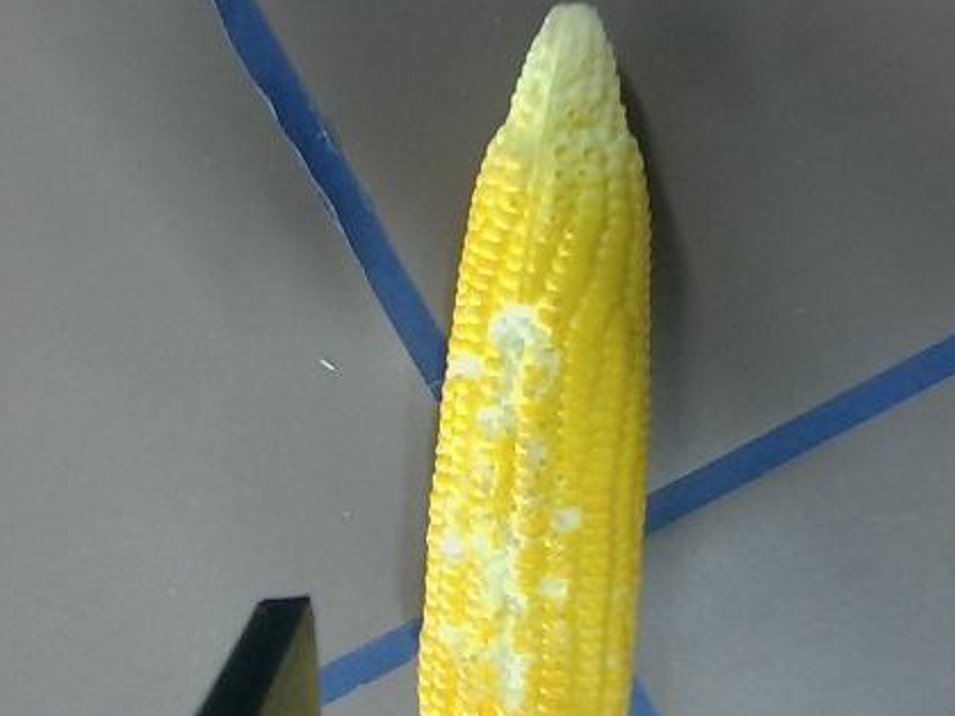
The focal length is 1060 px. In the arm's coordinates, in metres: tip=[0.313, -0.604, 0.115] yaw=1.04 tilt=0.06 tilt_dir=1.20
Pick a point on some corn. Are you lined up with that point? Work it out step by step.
Corn: pixel (534, 539)
Where the gripper would land: (591, 473)
Error right in the image ~ -0.013 m
Error up in the image ~ -0.013 m
Image right, in the arm's axes = (cos(yaw), sin(yaw)) = (cos(1.04), sin(1.04)) = (0.506, 0.862)
Image up, in the arm's axes = (-sin(yaw), cos(yaw)) = (-0.862, 0.506)
Move = error right * image right + error up * image up = -0.013 * (0.506, 0.862) + (-0.013) * (-0.862, 0.506) = (0.005, -0.018) m
Target = tip + move = (0.313, -0.604) + (0.005, -0.018) = (0.318, -0.622) m
Length of the move = sqrt(0.005**2 + (-0.018)**2) = 0.019 m
Lined up (within 0.02 m)? 0.019 < 0.02, so yes
